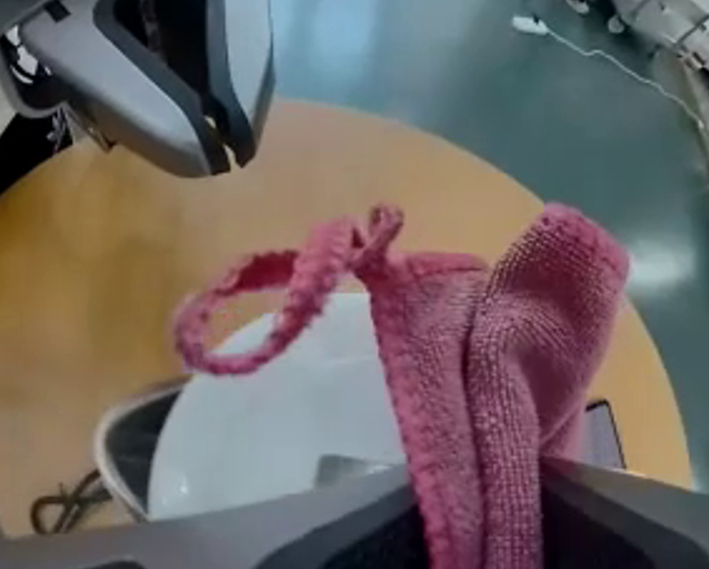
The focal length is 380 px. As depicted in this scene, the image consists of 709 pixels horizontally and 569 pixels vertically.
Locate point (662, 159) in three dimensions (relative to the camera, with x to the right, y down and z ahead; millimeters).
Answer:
(1840, -804, 1729)

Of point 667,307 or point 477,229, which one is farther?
point 667,307

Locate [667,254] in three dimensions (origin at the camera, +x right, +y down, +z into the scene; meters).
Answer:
(1.603, -0.154, 1.508)

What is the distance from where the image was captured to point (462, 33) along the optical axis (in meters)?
1.676

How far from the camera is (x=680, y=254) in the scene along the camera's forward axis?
152.3 cm

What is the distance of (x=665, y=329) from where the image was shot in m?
1.377

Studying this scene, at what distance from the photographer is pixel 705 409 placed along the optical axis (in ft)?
4.180

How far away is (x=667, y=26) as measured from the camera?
1.725m

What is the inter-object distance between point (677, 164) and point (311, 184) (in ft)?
8.323

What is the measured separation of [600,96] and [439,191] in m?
2.111

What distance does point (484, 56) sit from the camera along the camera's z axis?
1.661 m

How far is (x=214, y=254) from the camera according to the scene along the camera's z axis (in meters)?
0.389

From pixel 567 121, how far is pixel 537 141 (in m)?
0.303

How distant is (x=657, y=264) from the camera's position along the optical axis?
1.478m

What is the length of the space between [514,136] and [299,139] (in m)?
1.458
